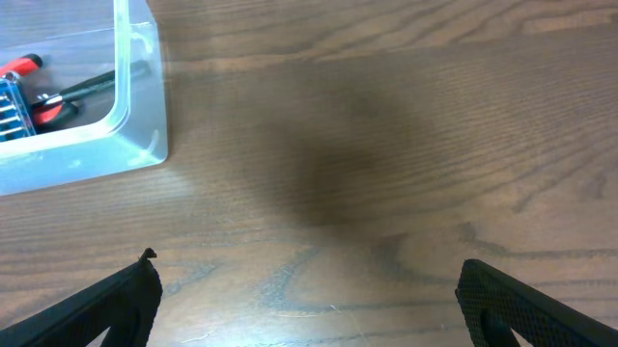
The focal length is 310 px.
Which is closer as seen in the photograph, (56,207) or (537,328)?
(537,328)

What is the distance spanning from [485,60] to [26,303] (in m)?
0.468

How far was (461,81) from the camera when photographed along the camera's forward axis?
31.1 cm

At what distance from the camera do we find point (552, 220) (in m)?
0.271

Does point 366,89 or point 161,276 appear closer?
point 161,276

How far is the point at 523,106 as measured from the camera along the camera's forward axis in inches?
11.93

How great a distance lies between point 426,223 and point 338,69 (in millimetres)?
169

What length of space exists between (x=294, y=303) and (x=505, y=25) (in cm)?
35.3

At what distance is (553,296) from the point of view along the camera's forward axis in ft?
0.828

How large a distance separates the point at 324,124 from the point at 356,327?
176 mm

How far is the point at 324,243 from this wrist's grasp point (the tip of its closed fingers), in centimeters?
17.3

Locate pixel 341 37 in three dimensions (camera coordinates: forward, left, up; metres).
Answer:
(0.326, -0.037, 0.141)

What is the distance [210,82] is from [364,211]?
0.636 ft

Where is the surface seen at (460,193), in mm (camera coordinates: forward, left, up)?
(277, -137, -19)

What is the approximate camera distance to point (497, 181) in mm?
281

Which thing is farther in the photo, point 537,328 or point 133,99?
point 133,99

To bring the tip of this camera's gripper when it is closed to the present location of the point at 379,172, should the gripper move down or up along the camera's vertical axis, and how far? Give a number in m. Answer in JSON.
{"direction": "up", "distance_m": 0.035}

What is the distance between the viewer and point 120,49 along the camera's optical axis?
20.6 cm

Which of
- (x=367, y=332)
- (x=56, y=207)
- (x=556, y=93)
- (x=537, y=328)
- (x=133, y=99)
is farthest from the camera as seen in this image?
(x=556, y=93)

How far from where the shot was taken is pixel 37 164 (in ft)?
0.726

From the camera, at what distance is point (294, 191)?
0.911 feet

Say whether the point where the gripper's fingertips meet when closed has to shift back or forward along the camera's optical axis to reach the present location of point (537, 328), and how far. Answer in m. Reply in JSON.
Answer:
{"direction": "back", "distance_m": 0.032}

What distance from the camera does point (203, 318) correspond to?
24.8 centimetres

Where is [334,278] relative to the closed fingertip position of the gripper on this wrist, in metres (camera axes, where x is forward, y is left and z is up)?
(0.162, -0.024, -0.052)

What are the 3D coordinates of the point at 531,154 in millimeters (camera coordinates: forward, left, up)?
(288, -209, 16)

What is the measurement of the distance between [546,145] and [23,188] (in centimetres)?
47.1

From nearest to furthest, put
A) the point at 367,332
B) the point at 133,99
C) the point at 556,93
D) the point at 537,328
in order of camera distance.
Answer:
the point at 537,328 < the point at 133,99 < the point at 367,332 < the point at 556,93
